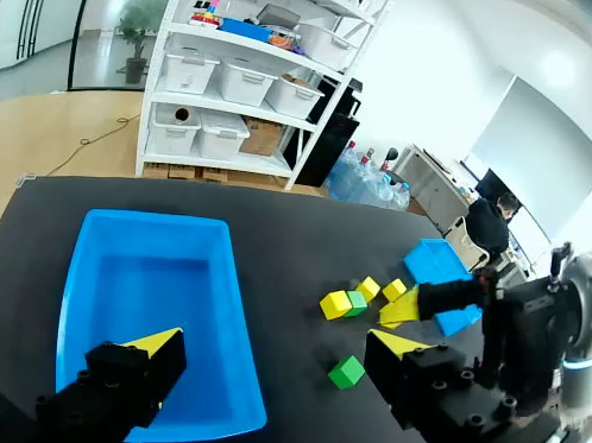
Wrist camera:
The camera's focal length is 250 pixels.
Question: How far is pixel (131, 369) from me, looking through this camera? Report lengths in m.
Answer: about 0.05 m

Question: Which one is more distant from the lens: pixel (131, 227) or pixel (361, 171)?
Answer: pixel (361, 171)

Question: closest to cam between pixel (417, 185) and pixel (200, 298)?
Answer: pixel (200, 298)

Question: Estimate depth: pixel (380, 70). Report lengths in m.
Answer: about 1.87 m

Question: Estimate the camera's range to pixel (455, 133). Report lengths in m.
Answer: about 2.63 m

